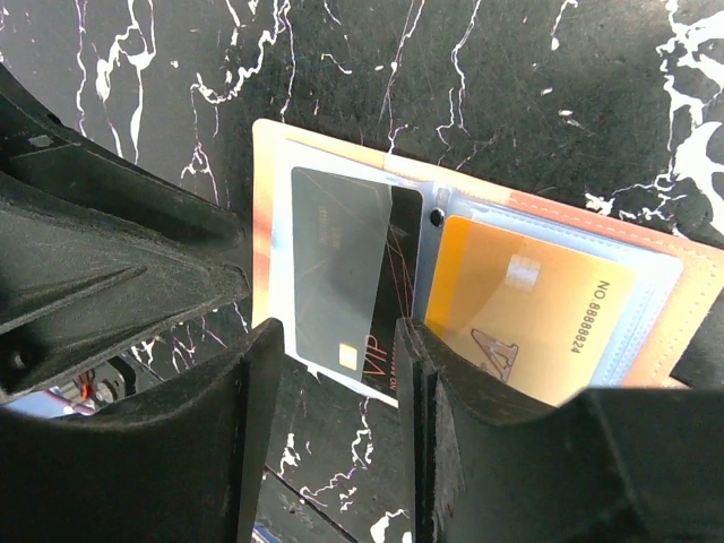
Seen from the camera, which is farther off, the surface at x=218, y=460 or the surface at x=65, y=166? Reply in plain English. The more distant is the surface at x=65, y=166.
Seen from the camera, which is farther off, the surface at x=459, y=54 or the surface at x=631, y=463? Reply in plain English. The more distant is the surface at x=459, y=54.
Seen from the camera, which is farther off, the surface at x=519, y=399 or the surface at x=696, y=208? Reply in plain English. The more distant is the surface at x=696, y=208.
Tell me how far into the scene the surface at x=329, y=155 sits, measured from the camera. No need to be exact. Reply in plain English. It's 7 inches away.
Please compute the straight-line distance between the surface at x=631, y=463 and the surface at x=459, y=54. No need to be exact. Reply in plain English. Looks like 5 inches.
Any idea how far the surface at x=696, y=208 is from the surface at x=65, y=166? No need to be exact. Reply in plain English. Straight line: 8 inches.
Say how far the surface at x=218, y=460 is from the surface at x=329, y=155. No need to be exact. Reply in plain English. About 5 inches.
